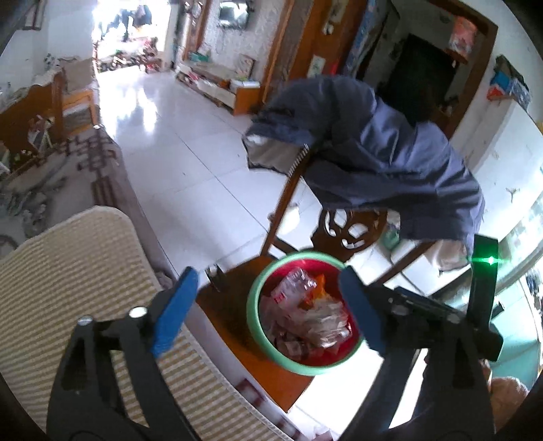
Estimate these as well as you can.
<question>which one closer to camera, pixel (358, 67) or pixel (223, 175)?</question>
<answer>pixel (223, 175)</answer>
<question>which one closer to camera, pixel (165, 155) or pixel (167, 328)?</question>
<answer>pixel (167, 328)</answer>
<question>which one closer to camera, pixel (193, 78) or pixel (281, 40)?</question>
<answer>pixel (281, 40)</answer>
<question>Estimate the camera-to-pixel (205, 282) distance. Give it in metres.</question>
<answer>0.98 meters</answer>
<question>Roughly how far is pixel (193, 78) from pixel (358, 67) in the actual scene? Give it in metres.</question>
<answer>2.30 meters</answer>
